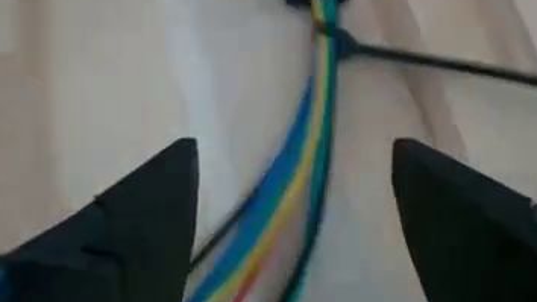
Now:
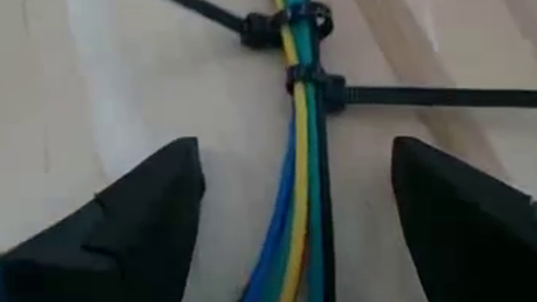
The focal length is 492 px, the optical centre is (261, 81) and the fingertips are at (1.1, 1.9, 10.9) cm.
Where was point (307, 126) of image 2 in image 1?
[324, 81]
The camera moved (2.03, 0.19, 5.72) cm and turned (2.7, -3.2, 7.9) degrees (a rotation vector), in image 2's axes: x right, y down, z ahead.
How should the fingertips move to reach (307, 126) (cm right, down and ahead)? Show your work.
Match in image 1: (324, 81)
Lens distortion: small
Without the rotation = (324, 81) rotated by (-2.7, 3.2, -7.9) degrees = (353, 94)
Parallax in x = 353 - 307 = 46 px
Pixels from centre = 353 - 261 = 92 px
Depth = (focal length · move right - pixels from centre · move ahead) / parallax = (492 · 2.03 - 92 · 5.72) / 46 = (998.76 - 526.24) / 46 = 472.52 / 46 = 10.3 cm
Right of the camera = (x - centre x) · depth / focal length = (307 - 261) · 10.3 / 492 = 1.0 cm
Down from the camera = (y - centre y) · depth / focal length = (126 - 81) · 10.3 / 492 = 0.9 cm
From the fingertips = (right, down, depth) - fingertips = (1.0, 0.9, 10.3) - (1.1, 1.9, 10.9) = (-0.1, -1.0, -0.6) cm
Between the fingers? maybe
